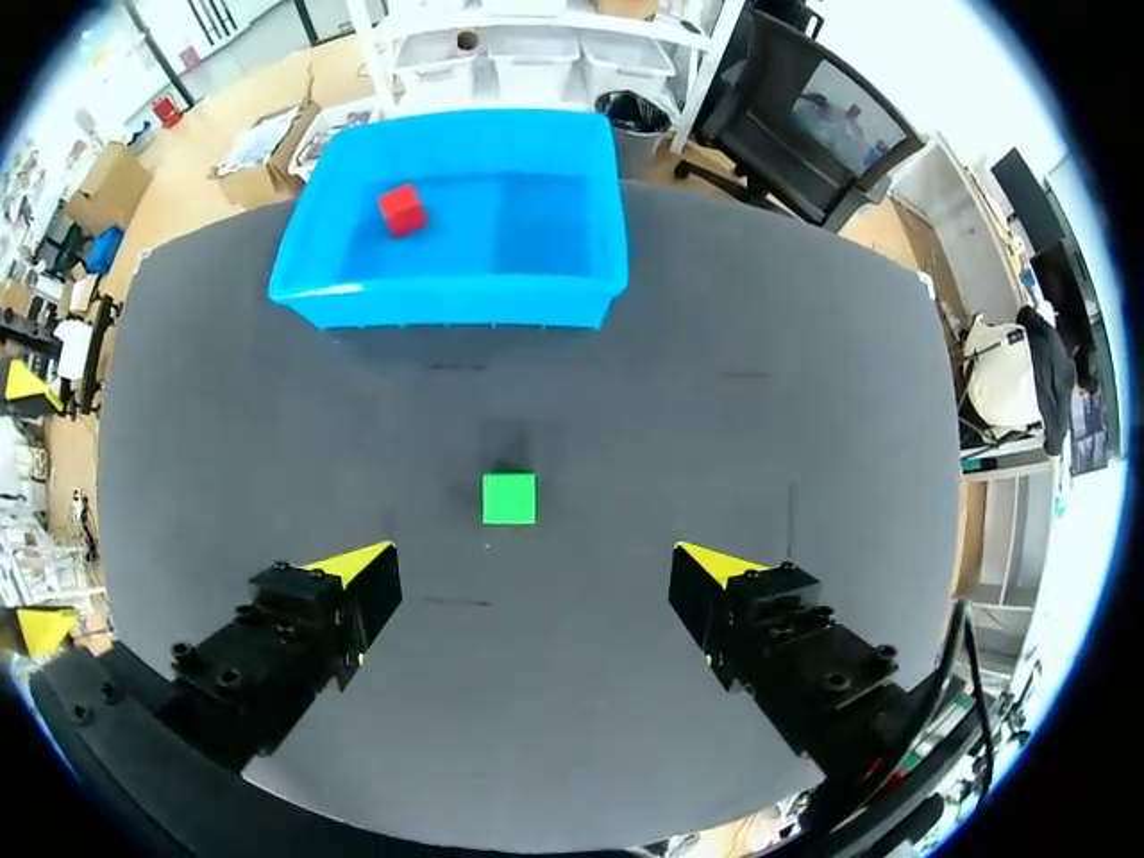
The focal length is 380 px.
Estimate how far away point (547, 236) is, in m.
0.269
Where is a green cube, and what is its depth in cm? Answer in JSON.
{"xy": [508, 497], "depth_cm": 21.1}
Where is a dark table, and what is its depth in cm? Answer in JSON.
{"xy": [807, 413], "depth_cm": 26.0}
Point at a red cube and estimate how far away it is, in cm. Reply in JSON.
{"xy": [403, 211], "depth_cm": 23.9}
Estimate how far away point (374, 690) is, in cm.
20.8
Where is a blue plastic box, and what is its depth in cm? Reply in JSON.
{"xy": [447, 299], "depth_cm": 21.0}
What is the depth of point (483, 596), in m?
0.227
